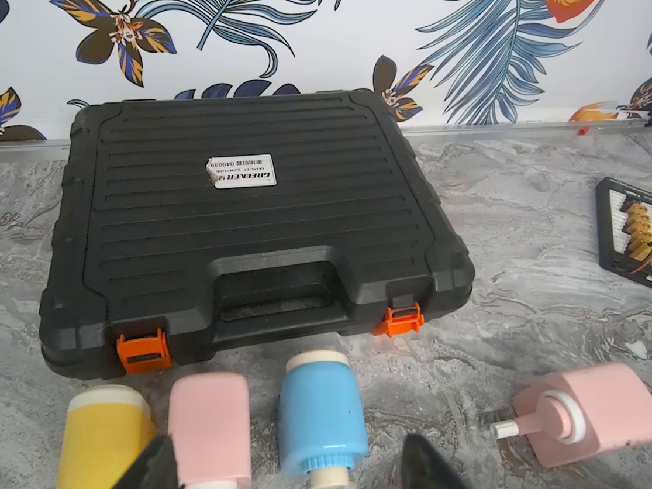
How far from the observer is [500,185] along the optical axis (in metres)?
0.55

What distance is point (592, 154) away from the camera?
62.9cm

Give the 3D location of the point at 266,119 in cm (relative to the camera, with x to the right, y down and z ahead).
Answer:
(-7.0, -13.3, 43.5)

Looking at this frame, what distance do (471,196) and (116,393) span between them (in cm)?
45.8

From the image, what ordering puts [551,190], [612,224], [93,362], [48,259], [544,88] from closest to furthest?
[93,362]
[48,259]
[612,224]
[551,190]
[544,88]

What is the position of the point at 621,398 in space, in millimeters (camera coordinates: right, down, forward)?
(216, 106, 314)

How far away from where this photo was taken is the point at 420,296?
36.3 cm

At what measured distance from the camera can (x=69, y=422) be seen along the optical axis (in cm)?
23.5

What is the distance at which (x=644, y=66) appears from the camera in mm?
645

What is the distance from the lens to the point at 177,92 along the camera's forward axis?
0.49 meters

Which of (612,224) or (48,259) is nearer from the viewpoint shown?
(48,259)

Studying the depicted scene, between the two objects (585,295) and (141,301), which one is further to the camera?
(585,295)

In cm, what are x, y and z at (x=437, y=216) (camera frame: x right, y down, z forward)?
(10.5, -2.6, 39.1)

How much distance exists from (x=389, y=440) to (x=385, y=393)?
0.04 metres

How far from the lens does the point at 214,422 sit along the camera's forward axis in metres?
0.25

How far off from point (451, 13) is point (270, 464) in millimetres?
509

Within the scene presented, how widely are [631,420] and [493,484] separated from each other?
4.31 inches

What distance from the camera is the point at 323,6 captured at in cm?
45.2

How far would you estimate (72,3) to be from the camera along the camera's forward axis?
0.38 meters

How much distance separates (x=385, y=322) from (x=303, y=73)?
32.5 cm

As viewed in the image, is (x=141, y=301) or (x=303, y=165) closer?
(x=141, y=301)

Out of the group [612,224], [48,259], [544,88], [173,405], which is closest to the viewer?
[173,405]

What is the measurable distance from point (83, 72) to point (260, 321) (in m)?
0.36
